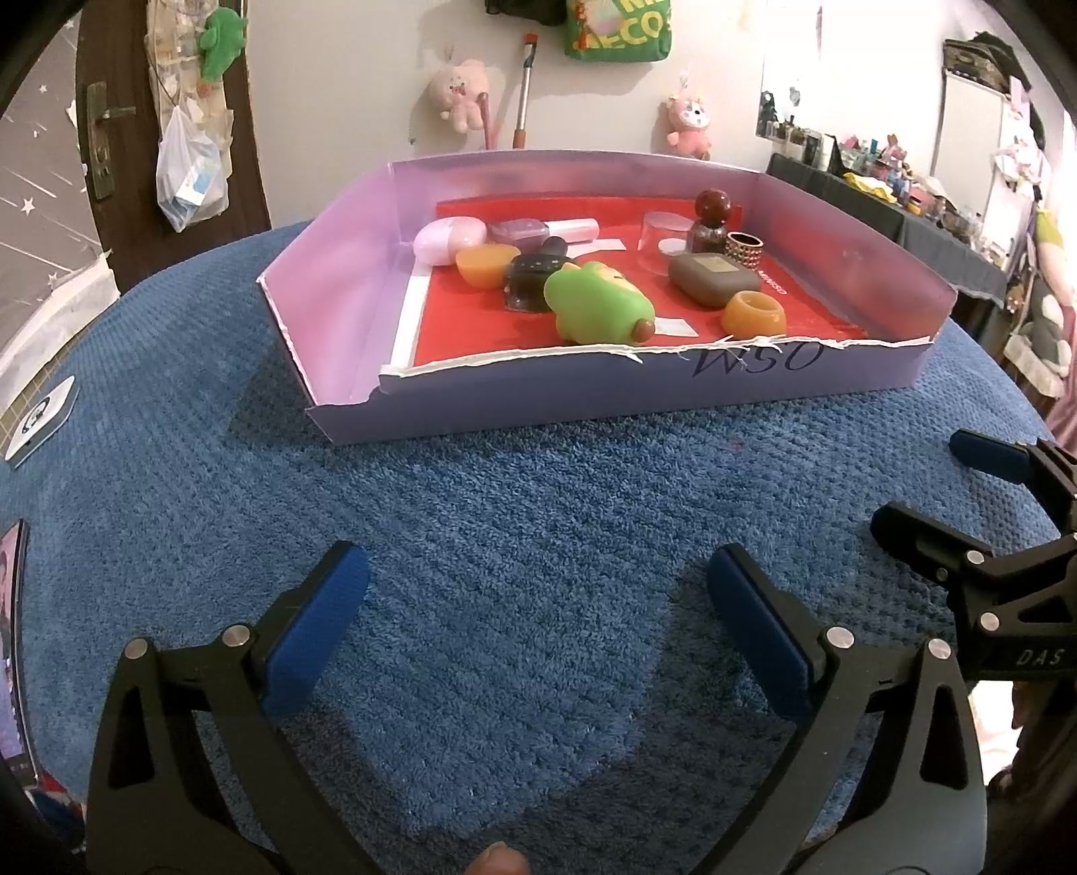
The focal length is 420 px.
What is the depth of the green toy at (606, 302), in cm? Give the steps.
True span ~ 4.1 cm
Opposite edges: (546, 302), (651, 302)
Apparent span = 651 - 546 = 105 px
Distance = focal length * true span / apparent span = 420 * 4.1 / 105 = 16.4 cm
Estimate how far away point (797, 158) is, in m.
1.088
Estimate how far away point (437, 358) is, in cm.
17.5
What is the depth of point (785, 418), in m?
0.153
